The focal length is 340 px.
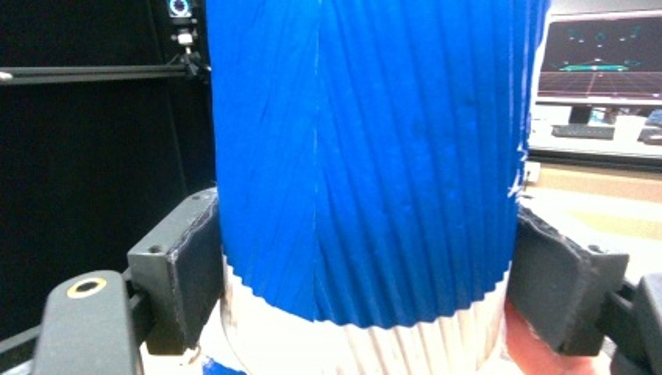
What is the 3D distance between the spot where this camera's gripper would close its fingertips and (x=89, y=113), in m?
1.15

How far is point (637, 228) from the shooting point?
118.9 centimetres

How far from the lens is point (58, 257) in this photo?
950mm

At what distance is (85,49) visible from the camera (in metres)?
0.97

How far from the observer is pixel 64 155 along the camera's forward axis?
3.087 feet

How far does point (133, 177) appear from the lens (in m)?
1.11

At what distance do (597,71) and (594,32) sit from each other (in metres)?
0.15

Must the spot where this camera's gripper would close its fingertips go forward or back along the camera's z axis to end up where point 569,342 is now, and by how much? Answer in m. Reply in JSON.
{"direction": "back", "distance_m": 0.046}

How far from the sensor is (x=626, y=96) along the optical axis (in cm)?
135.7

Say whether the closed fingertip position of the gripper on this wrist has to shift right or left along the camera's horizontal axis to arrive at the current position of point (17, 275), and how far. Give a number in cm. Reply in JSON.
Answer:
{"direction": "left", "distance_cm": 81.9}

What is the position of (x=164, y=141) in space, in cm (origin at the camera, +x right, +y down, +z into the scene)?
(-58.6, -16.2, 120.0)

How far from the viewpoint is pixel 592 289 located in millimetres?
62

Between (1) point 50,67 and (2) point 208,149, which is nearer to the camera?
(1) point 50,67

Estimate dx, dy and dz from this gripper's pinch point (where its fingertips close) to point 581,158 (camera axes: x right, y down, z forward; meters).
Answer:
(0.647, -0.081, 0.765)

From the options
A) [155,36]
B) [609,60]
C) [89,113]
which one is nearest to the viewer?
[89,113]

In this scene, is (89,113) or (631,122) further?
(631,122)

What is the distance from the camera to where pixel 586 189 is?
48.40 inches

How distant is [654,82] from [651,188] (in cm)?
47.7

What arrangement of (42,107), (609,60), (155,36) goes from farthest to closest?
(609,60), (155,36), (42,107)

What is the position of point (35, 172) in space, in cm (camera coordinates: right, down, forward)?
(-77.7, -3.8, 88.7)

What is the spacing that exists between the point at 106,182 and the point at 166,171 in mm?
200

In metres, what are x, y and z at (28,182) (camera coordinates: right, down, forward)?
(-0.786, -0.013, 0.879)

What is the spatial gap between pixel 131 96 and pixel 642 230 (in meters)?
1.79

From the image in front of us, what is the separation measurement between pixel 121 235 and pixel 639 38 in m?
2.00

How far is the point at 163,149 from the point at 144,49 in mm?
334

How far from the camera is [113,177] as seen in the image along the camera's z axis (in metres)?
1.06

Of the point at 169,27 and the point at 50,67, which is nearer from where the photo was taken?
the point at 50,67
